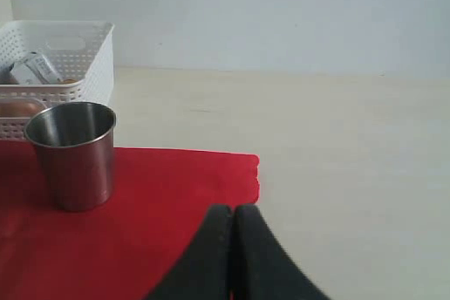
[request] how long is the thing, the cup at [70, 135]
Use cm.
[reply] 10.0
